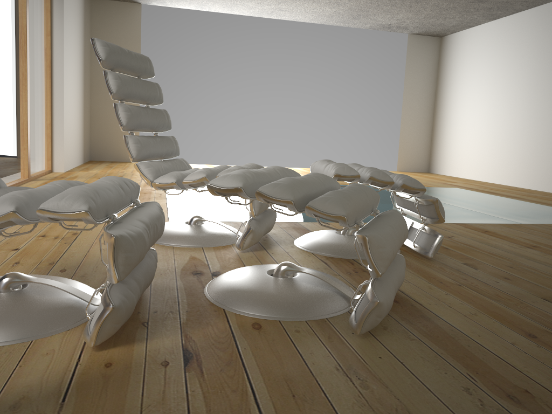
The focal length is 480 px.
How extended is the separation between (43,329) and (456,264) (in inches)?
69.0

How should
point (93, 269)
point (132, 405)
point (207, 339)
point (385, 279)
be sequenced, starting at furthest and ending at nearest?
point (93, 269) > point (385, 279) > point (207, 339) > point (132, 405)

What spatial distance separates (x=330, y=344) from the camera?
1298 mm

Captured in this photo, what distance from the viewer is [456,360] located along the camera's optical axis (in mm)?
1244

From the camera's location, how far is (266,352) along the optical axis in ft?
4.04

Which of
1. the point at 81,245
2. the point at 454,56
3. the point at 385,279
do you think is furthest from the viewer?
the point at 454,56

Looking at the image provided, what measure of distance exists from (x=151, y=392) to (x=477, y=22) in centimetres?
788

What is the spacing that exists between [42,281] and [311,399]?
0.89m

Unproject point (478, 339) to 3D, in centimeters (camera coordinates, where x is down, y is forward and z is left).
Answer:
(43, 139, -59)

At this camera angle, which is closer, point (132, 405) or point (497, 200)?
point (132, 405)

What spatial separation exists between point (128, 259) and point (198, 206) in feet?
7.71

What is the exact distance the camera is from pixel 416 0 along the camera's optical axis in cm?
646

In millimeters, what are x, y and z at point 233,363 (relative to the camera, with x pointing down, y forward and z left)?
(416, 1164, 103)

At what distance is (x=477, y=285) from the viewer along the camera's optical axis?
1910 millimetres

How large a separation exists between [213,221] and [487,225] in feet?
6.57

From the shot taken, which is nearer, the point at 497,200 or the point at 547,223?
the point at 547,223

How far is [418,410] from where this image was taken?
100 centimetres

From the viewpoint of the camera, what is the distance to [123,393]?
101cm

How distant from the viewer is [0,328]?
1224 millimetres

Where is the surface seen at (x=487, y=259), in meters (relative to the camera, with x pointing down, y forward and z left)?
(0.33, 2.37, -1.05)

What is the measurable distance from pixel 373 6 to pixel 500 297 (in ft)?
19.5

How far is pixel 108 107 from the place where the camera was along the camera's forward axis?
7461mm
